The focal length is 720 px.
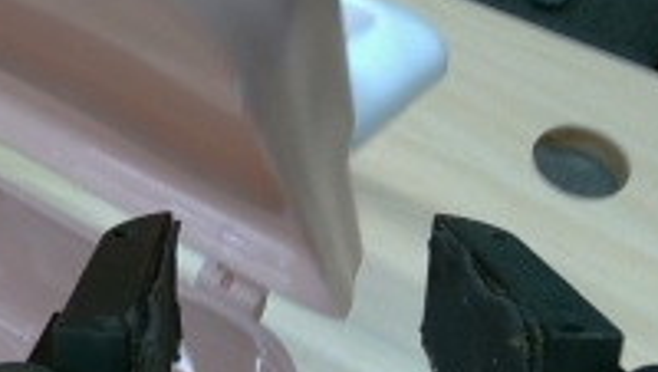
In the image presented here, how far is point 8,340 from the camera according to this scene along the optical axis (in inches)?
12.41

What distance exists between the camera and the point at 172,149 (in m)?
0.184

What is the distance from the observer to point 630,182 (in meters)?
0.393

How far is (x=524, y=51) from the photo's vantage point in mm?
450

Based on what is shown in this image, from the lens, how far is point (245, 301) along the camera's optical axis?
0.629ft

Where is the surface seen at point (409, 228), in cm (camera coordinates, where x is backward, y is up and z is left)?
(-36.7, -2.2, -3.9)

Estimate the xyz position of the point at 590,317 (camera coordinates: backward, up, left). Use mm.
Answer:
(-76, -14, -26)

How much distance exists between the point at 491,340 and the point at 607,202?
327 millimetres

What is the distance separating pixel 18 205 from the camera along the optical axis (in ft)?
0.738

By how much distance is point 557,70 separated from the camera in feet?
1.447

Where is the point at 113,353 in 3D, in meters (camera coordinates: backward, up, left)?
(-0.069, -0.017, 0.022)

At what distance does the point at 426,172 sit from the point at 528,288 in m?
0.310

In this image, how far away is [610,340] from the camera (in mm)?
73

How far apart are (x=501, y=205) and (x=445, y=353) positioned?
294 millimetres

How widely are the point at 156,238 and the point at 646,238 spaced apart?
334mm

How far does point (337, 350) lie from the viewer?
0.326 metres
